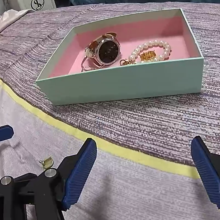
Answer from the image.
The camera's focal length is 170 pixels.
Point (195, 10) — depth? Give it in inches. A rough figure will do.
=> Depth: 12 inches.
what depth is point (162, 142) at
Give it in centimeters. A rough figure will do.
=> Roughly 15 centimeters.
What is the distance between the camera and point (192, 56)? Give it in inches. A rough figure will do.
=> Approximately 7 inches.
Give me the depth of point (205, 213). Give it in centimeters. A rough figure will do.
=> Estimated at 10 centimeters.
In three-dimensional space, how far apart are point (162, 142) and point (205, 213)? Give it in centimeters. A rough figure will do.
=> It comes to 8 centimeters.
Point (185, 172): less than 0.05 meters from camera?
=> No.
